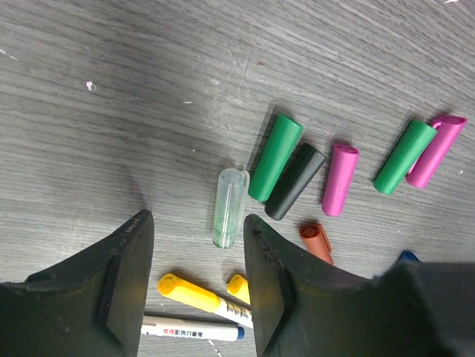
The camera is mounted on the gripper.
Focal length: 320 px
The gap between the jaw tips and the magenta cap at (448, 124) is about 14 cm.
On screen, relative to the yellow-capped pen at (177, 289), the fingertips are higher.
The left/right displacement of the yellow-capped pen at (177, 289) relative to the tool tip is 1 cm to the left.
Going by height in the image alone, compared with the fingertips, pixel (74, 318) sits lower.
